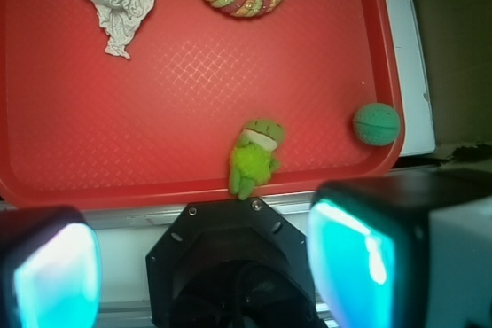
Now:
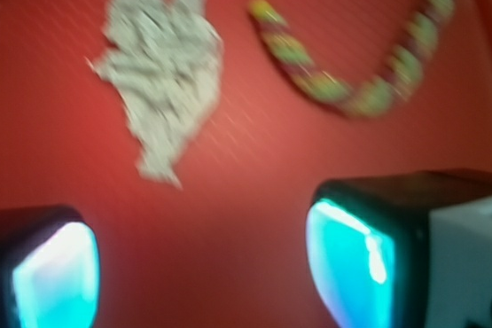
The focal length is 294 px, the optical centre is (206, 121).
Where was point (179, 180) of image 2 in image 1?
[129, 57]
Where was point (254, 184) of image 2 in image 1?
[176, 60]
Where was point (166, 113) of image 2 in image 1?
[122, 15]
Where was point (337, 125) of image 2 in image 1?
[231, 25]
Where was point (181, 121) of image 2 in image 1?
[130, 19]
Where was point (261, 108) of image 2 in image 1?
[182, 14]
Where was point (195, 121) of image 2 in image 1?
[140, 21]
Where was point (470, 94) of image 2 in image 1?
[332, 7]
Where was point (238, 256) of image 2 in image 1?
[164, 104]
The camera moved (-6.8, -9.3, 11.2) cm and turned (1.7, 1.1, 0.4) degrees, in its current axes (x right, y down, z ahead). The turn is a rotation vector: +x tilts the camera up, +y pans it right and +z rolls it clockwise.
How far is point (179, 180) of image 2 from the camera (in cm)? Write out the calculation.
Same point in image 1: (129, 57)
Lens distortion: small
With the camera's turn undone = (129, 57) rotated by (-1.7, -1.1, -0.4) degrees = (123, 66)
Disparity in y = 66 − 180 = -114 px
Pixels from centre = 66 − 121 = -55 px
Depth = (focal length × move down − pixels from centre × move ahead) ÷ disparity = (294 × (-9.3) − (-55) × 11.2) ÷ (-114) = (-2734.2 − (-616)) ÷ (-114) = -2118.2 ÷ (-114) = 18.6 cm
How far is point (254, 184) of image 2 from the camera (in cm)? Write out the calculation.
Same point in image 1: (176, 60)
Lens distortion: small
With the camera's turn undone = (176, 60) rotated by (-1.7, -1.1, -0.4) degrees = (170, 69)
Disparity in y = 69 − 184 = -115 px
Pixels from centre = 69 − 121 = -52 px
Depth = (focal length × move down − pixels from centre × move ahead) ÷ disparity = (294 × (-9.3) − (-52) × 11.2) ÷ (-115) = (-2734.2 − (-582.4)) ÷ (-115) = -2151.8 ÷ (-115) = 18.7 cm
